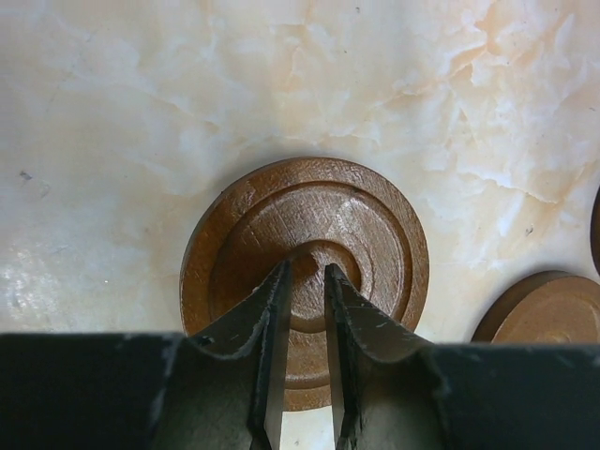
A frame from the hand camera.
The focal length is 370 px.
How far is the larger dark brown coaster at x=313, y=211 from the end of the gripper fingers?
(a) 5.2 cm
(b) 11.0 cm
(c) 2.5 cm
c
